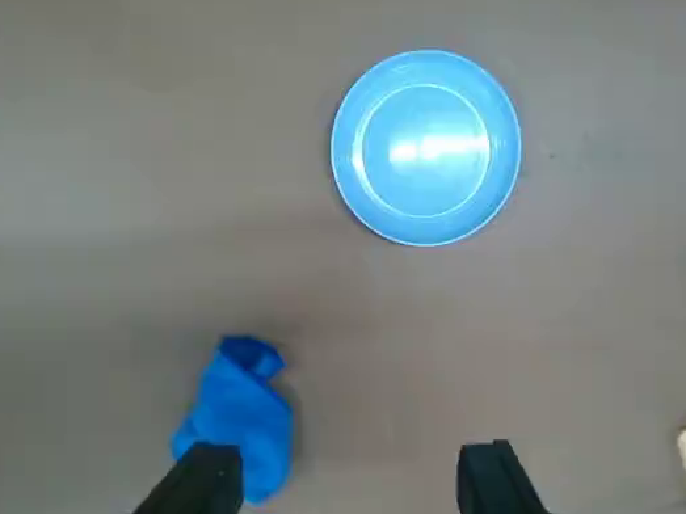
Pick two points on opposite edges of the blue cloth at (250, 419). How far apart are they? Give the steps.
Actual span: about 11.3 cm
Opposite edges: (199, 395), (290, 438)
Span in pixels = sqrt((290 - 199)^2 + (438 - 395)^2) = 101 px
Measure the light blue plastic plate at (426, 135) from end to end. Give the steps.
Actual span: about 19.8 cm
Opposite edges: (357, 217), (493, 80)
Span in pixels = sqrt((493 - 357)^2 + (217 - 80)^2) = 193 px
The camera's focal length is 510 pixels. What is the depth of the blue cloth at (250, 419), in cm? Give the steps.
Depth = focal length * actual span / span in pixels = 510 * 11.3 / 101 = 57.1 cm
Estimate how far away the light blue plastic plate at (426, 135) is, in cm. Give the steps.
Depth = focal length * actual span / span in pixels = 510 * 19.8 / 193 = 52.3 cm
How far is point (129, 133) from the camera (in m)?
0.536
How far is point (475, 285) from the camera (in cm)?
58.1
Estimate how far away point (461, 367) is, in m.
0.602
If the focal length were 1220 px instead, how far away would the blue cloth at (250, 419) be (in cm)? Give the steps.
Depth = focal length * actual span / span in pixels = 1220 * 11.3 / 101 = 136.5 cm
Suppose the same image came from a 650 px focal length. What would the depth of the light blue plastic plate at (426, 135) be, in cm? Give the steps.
Depth = focal length * actual span / span in pixels = 650 * 19.8 / 193 = 66.7 cm
